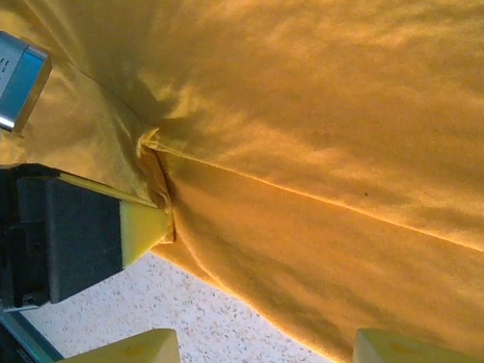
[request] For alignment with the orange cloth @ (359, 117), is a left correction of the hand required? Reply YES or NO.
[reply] NO
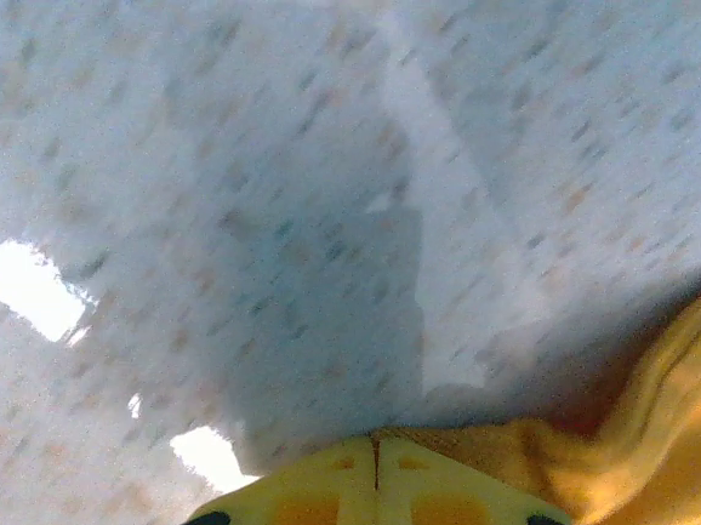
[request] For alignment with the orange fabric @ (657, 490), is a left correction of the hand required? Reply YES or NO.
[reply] NO
